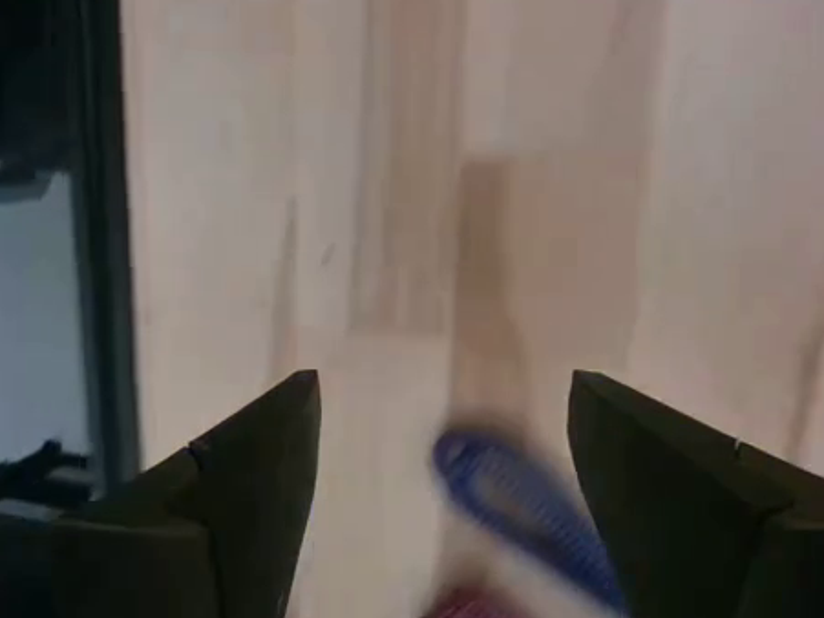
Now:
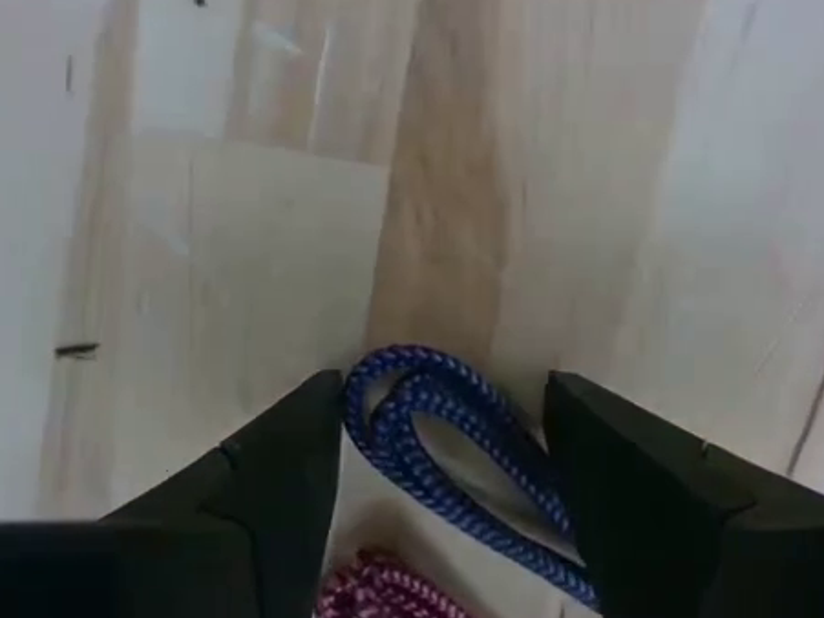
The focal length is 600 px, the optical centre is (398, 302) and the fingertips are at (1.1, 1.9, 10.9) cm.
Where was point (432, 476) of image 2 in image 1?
[501, 527]
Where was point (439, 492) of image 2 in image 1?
[509, 540]
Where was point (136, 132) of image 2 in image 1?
[299, 325]
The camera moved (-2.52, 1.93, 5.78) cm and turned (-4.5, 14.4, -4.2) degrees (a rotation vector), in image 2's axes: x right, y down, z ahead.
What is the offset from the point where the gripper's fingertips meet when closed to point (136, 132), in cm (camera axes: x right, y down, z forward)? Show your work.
Same point in image 1: (299, 325)
Lens distortion: small
Without the rotation = (299, 325) rotated by (4.5, -14.4, 4.2) degrees = (134, 264)
Disparity in y = 264 − 132 = 132 px
Pixels from centre = 264 − 302 = -38 px
Depth = (focal length × move down − pixels from centre × move ahead) / disparity = (600 × 1.93 − (-38) × 5.78) / 132 = (1158 − (-219.64)) / 132 = 1377.64 / 132 = 10.4 cm
Right of the camera = (x − centre x) × depth / focal length = (136 − 398) × 10.4 / 600 = -4.5 cm
Down from the camera = (y − centre y) × depth / focal length = (132 − 302) × 10.4 / 600 = -2.9 cm
Offset = (right, down, depth) − fingertips = (-4.5, -2.9, 10.4) − (1.1, 1.9, 10.9) = (-5.6, -4.8, -0.5) cm
Between the fingers? no
